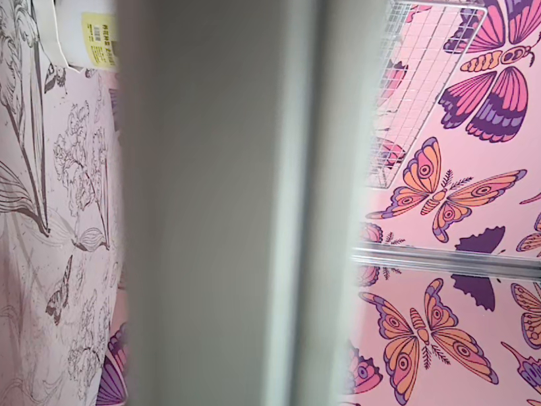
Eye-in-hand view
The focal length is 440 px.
Taking depth into account, pixel (16, 241) and pixel (95, 310) are 37.1cm apart.
From where the picture was taken, pixel (480, 242) is about 103.6cm away.
The distance from pixel (455, 26) to pixel (538, 234) is 55.7cm.
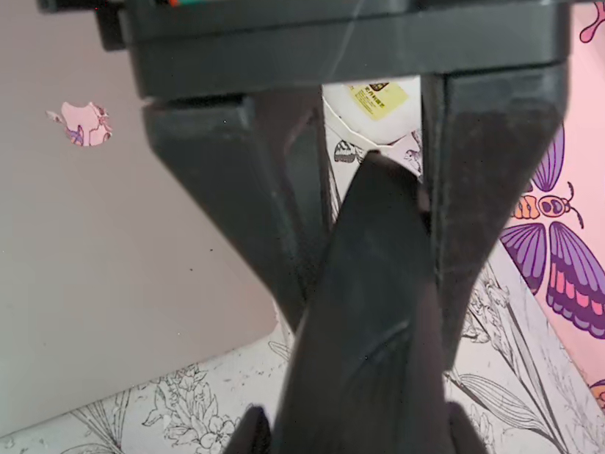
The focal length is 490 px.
Taking depth into account, pixel (73, 254) and pixel (262, 239) are 24.6cm apart.
From where the picture was taken, pixel (466, 366) is about 51.8cm away.
The distance from pixel (466, 366) to pixel (197, 87) is 49.9cm.
